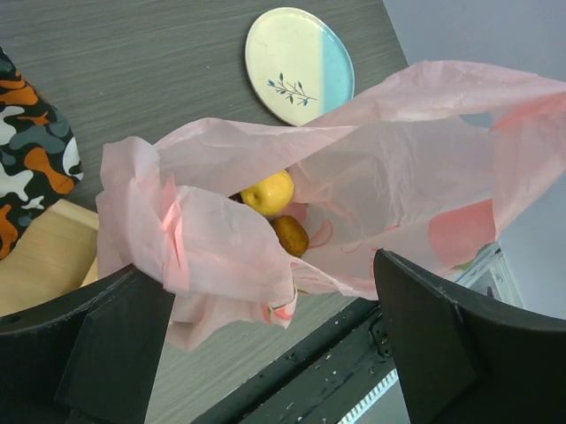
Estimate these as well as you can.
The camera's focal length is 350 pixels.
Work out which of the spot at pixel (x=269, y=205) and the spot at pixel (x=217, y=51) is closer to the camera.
the spot at pixel (x=269, y=205)
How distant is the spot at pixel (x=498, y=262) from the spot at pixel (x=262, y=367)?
59.6 cm
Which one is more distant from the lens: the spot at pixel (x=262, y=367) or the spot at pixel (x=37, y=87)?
the spot at pixel (x=262, y=367)
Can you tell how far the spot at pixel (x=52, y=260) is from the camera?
39.9 cm
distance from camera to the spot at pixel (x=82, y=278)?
41.1 cm
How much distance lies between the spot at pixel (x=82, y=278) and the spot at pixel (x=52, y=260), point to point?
3.9 cm
